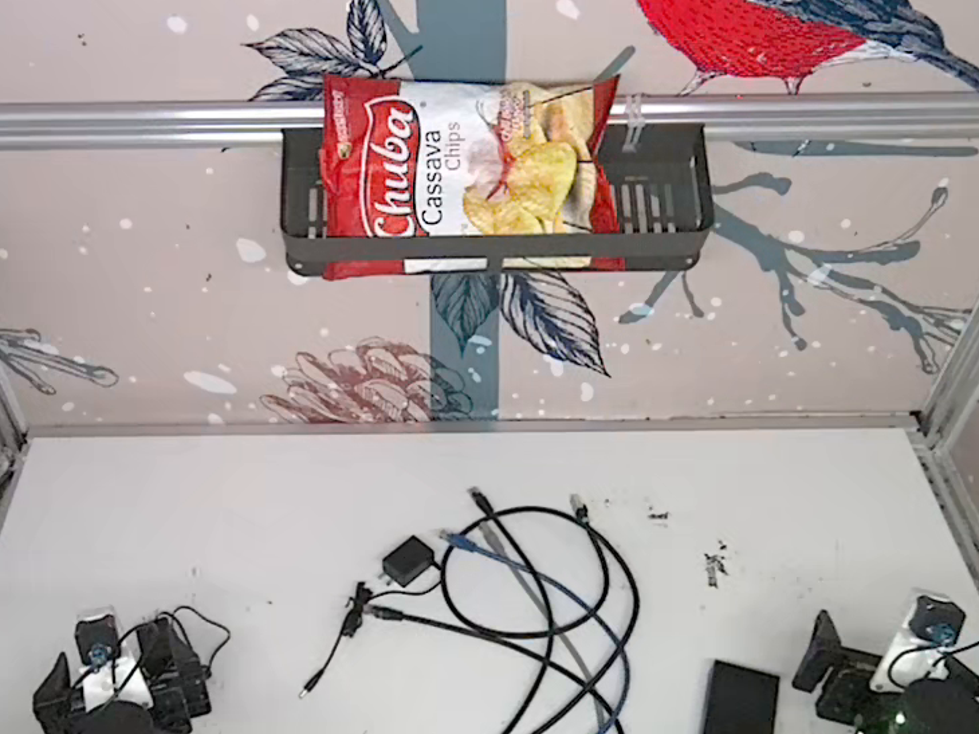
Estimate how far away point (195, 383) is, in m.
1.25
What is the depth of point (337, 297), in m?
1.16
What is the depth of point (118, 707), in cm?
72.8
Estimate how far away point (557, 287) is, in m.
1.16
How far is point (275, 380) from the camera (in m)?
1.24
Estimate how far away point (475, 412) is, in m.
1.28
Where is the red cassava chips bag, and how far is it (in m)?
(400, 157), 0.908 m
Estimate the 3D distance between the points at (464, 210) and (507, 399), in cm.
40.0
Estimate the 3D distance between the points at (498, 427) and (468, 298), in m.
0.20
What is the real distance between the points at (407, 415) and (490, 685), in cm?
42.2
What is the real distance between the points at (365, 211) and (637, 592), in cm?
49.2
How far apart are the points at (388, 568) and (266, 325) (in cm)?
34.6
